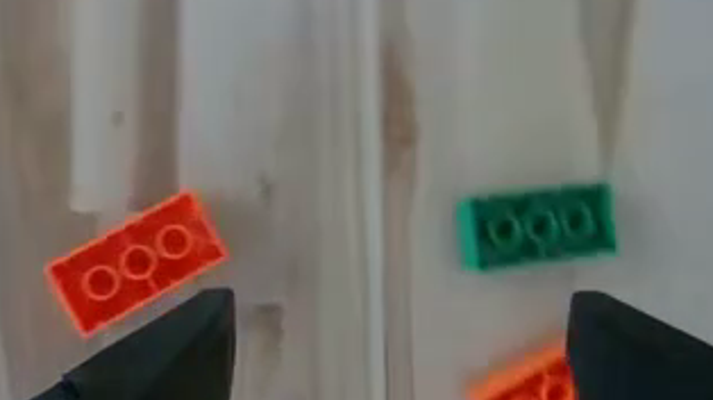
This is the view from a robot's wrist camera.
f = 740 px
**check: width of the red block < 0.05 meters?
Options: Yes | No**
Yes

**In this picture, how far from the camera is the red block?
Options: 1.008 meters | 0.546 meters | 0.296 meters | 0.160 meters**
0.296 meters

**how big is the red block lengthwise
Options: 0.067 meters | 0.041 meters | 0.110 meters**
0.067 meters

